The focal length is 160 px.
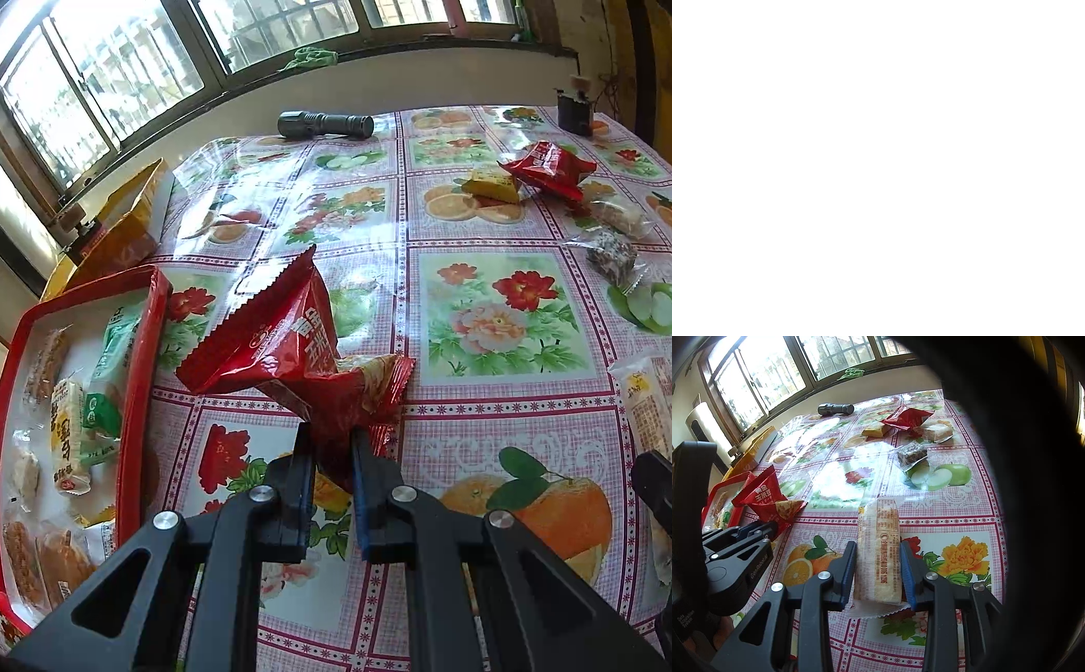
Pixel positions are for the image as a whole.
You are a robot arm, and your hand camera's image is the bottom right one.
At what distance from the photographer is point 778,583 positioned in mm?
63

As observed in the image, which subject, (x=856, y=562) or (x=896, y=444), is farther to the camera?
(x=896, y=444)

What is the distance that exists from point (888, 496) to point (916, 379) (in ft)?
3.507

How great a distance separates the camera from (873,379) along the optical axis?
82.9 cm

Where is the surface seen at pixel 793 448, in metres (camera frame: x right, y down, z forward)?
(-0.213, -0.148, 0.345)

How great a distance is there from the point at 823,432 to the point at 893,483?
12.04 inches

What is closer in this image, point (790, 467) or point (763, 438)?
point (790, 467)

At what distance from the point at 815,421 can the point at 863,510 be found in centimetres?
46.8

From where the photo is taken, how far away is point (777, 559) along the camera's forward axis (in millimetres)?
163

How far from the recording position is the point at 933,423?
25.1 centimetres

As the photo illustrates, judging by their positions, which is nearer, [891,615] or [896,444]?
[891,615]

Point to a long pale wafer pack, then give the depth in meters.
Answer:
(878, 550), 0.107 meters

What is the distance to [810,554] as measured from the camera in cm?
15.5

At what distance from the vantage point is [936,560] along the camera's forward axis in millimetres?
116

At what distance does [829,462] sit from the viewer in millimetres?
260

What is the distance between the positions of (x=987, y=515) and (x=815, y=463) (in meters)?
0.279

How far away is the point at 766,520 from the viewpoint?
6.25 inches

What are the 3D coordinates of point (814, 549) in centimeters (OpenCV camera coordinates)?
(-6.7, 4.6, 15.8)
